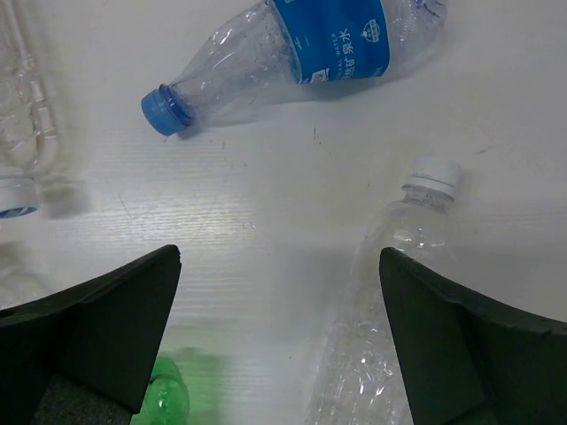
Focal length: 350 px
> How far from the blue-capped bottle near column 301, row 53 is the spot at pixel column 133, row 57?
15.4 cm
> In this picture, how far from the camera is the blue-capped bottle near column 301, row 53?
20.9 cm
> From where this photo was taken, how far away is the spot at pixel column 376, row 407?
24.7 cm
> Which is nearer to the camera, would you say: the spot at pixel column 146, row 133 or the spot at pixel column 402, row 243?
The spot at pixel column 402, row 243
